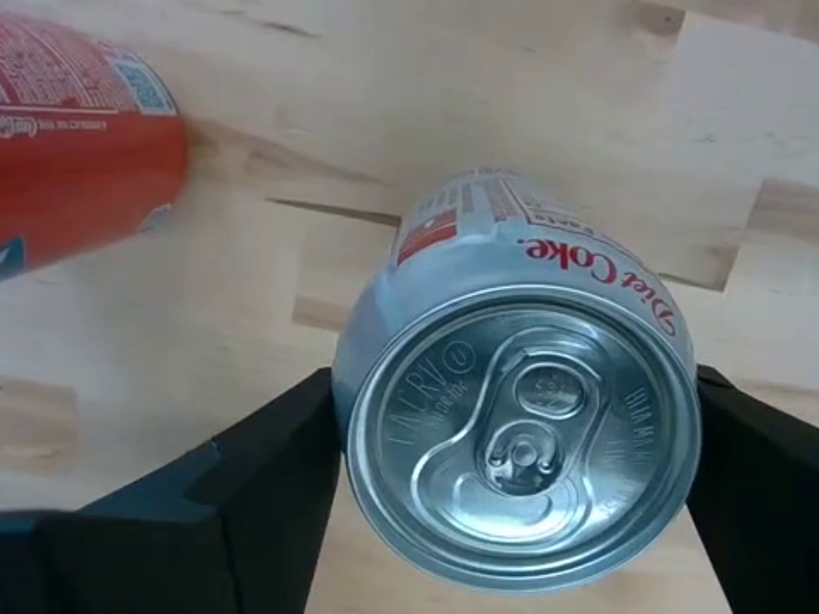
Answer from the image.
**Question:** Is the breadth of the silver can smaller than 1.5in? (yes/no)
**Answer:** No

